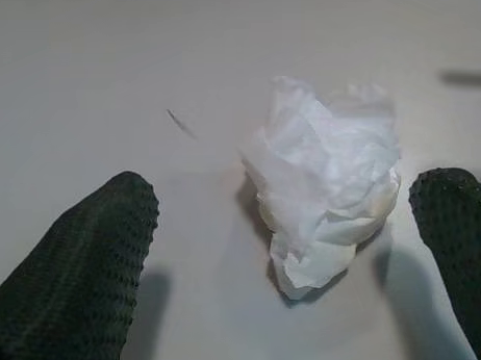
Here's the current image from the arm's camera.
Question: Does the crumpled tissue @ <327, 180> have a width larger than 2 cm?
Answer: Yes.

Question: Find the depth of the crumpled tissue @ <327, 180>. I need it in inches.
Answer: The crumpled tissue @ <327, 180> has a depth from the camera of 4.6 in.

